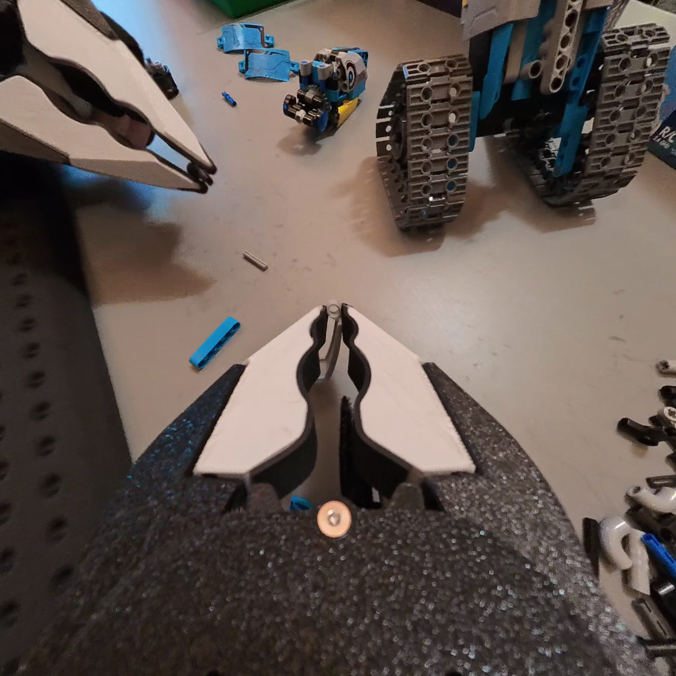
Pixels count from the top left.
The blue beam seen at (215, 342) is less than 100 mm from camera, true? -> No.
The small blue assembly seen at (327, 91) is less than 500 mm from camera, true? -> Yes.
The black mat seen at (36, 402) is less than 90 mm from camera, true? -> No.
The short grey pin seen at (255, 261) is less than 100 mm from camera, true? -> No.
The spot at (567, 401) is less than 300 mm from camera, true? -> Yes.
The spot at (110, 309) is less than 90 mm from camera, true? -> No.
